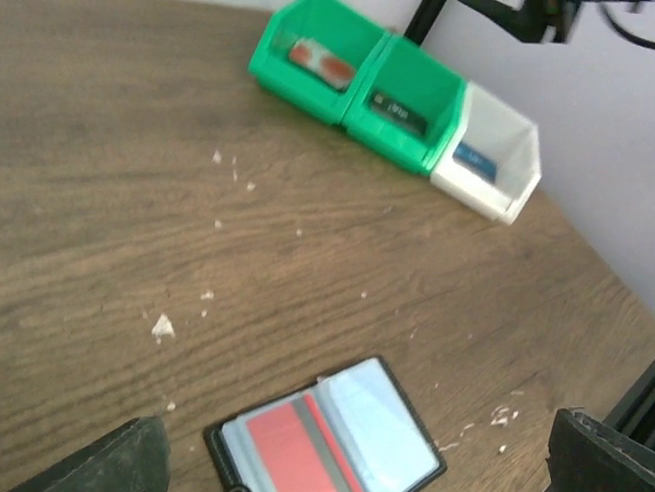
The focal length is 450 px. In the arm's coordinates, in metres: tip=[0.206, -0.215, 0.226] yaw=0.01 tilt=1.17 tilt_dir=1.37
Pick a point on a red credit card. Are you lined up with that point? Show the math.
Red credit card: at (308, 466)
Where the gripper would land if it went straight down: below the image
Offset right in the image ≈ 0.060 m
Offset up in the image ≈ 0.059 m
Image right, in the arm's axes = (cos(yaw), sin(yaw)) = (cos(0.01), sin(0.01)) = (1.000, 0.010)
Image up, in the arm's axes = (-sin(yaw), cos(yaw)) = (-0.010, 1.000)
Move = offset right × image right + offset up × image up = 0.060 × (1.000, 0.010) + 0.059 × (-0.010, 1.000) = (0.059, 0.060) m
Target = tip + move = (0.206, -0.215) + (0.059, 0.060) = (0.265, -0.155) m
Length of the move = √(0.059² + 0.060²) = 0.084 m
Lined up (within 0.02 m)? 0.084 ≥ 0.02, so no
